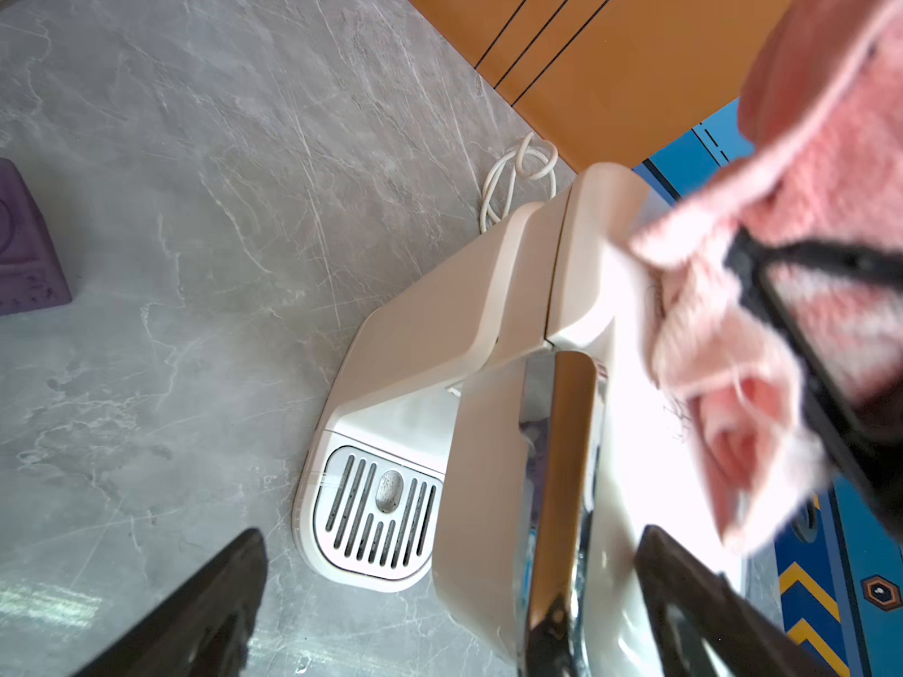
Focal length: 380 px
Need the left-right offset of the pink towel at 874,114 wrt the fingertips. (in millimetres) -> 100 mm right
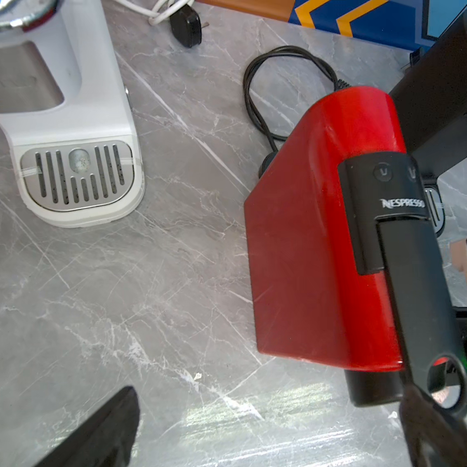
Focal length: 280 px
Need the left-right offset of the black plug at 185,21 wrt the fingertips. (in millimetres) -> 113 mm left
